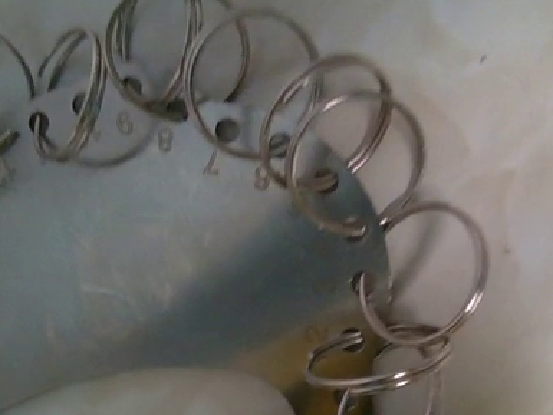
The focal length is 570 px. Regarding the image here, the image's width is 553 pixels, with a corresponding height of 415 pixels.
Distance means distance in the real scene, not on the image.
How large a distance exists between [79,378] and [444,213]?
0.074 meters

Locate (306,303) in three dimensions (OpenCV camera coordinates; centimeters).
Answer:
(0.5, 1.7, 9.6)

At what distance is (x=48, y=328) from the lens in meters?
0.110

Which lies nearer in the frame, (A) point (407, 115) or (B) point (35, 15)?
(A) point (407, 115)

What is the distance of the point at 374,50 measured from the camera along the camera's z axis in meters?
0.095

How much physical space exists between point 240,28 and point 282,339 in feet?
0.178

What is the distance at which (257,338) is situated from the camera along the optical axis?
3.88 inches

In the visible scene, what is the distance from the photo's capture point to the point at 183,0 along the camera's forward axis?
0.343 feet

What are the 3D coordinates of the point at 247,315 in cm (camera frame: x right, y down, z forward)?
(-0.5, 1.9, 9.9)

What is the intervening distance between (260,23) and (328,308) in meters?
0.050

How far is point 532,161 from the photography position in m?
0.087

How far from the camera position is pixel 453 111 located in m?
0.091

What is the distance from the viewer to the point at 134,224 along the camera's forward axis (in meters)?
0.106

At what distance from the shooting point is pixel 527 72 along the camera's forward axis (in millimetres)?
88

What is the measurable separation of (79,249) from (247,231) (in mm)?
33

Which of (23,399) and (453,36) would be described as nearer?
(453,36)
